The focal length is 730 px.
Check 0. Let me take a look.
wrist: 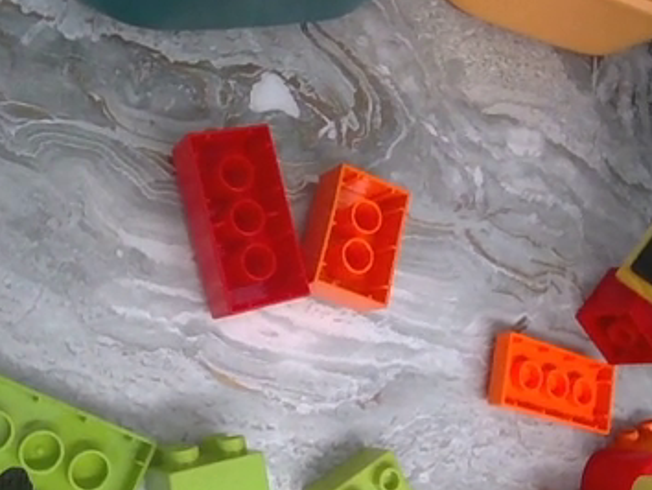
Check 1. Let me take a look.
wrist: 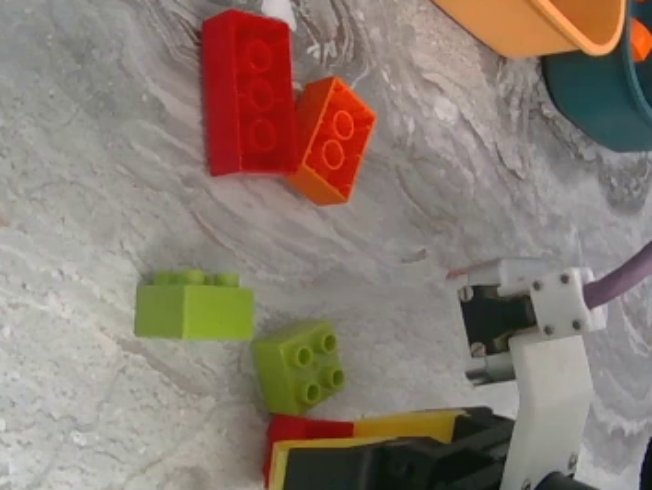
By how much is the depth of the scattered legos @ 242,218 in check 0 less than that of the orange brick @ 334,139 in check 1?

2.6 inches

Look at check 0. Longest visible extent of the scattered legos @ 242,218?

2.5 inches

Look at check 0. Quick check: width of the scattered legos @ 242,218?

1.5 inches

